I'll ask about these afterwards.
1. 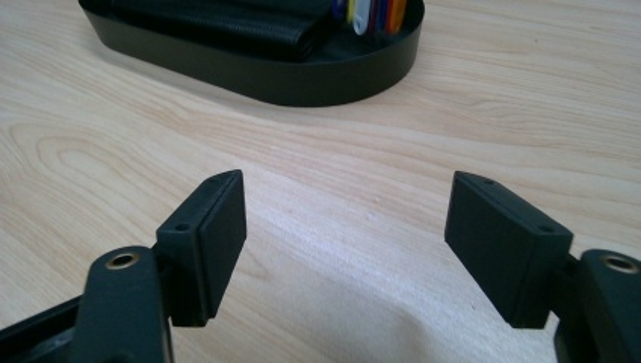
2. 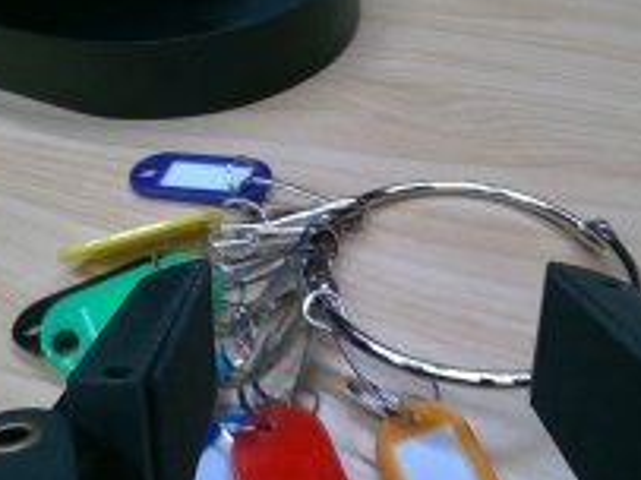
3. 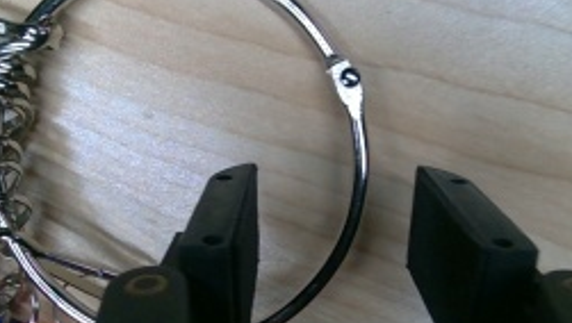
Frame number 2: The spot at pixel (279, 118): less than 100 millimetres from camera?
No.
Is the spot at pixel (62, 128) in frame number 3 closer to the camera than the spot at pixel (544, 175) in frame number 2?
Yes.
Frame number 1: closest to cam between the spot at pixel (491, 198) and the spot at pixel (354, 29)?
spot at pixel (491, 198)
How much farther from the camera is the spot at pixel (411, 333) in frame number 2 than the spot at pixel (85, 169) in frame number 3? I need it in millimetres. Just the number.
54
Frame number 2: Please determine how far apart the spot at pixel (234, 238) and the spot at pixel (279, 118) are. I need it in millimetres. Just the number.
69
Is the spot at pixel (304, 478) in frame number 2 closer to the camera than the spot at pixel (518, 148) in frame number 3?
No.
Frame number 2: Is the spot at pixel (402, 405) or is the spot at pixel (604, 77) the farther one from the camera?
spot at pixel (604, 77)
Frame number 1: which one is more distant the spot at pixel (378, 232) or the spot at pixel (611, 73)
spot at pixel (611, 73)
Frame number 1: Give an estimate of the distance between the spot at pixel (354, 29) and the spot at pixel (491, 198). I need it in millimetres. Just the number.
214
